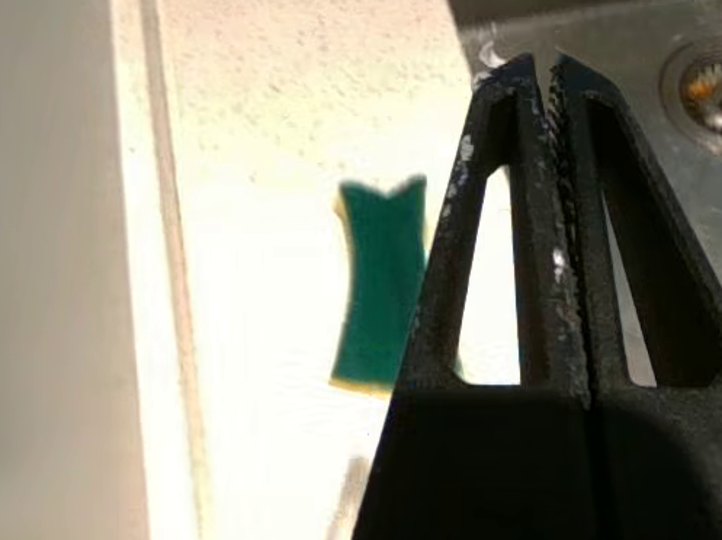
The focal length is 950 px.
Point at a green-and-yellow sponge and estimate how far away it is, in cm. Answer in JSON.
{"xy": [379, 282], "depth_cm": 40.5}
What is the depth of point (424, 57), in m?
0.498
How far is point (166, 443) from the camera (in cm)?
33.1
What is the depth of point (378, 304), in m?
0.398
